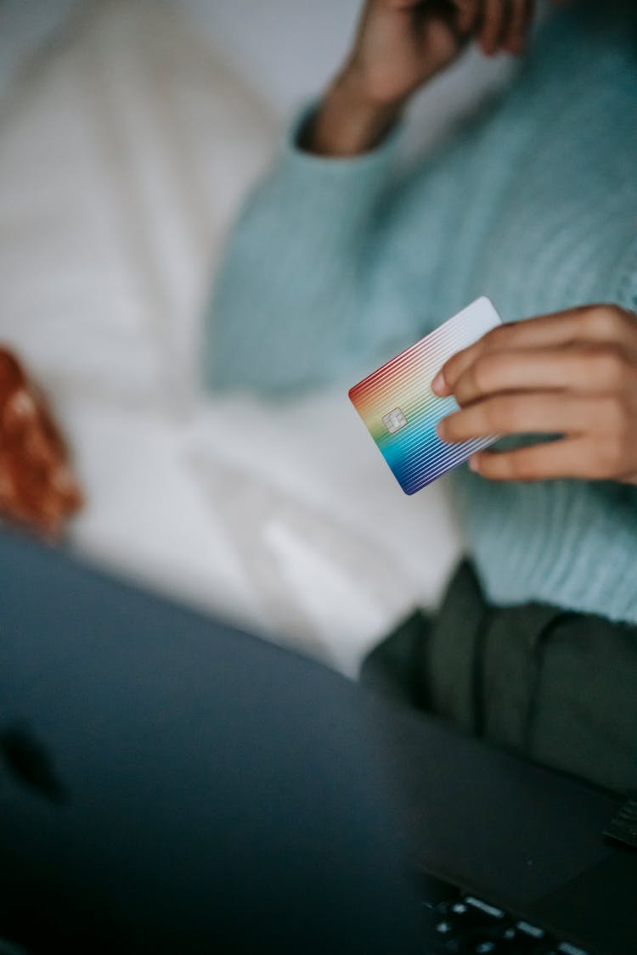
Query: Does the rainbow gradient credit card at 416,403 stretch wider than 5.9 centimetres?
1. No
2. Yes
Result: 2. Yes
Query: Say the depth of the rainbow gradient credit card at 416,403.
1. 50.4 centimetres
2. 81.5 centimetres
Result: 1. 50.4 centimetres
